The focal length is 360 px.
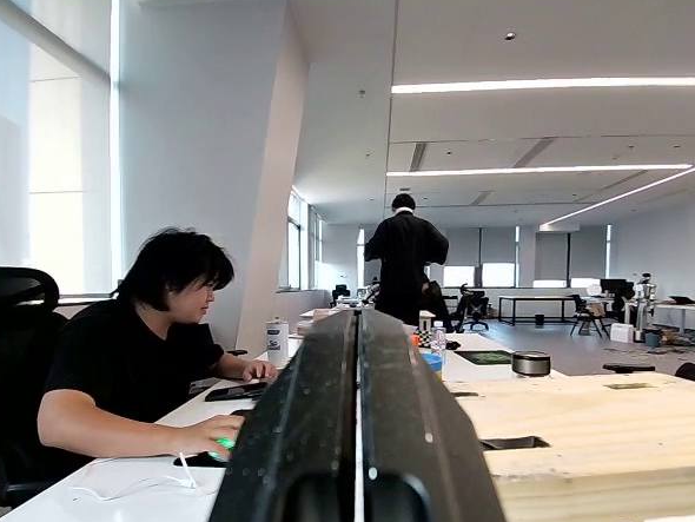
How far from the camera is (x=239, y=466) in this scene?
2.06 inches

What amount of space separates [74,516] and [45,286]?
93.4 centimetres

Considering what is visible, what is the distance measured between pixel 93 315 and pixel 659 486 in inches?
42.62

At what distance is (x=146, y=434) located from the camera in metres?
0.634

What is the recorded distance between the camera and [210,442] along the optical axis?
615mm

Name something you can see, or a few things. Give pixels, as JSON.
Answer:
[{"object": "seat board", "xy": [583, 441]}]

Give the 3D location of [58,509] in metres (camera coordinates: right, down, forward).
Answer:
(-0.405, 0.347, 0.470)

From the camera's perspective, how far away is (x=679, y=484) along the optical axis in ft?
0.443

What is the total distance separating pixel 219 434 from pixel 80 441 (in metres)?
0.264

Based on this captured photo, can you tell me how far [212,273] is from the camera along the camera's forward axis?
1013 mm

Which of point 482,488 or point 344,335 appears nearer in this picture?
point 482,488

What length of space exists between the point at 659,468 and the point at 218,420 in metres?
0.661

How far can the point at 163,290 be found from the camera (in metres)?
0.952

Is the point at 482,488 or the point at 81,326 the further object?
the point at 81,326

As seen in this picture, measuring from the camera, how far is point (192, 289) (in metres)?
0.971

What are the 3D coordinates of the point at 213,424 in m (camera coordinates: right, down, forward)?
(-0.245, 0.301, 0.634)

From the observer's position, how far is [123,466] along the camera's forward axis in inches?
23.44
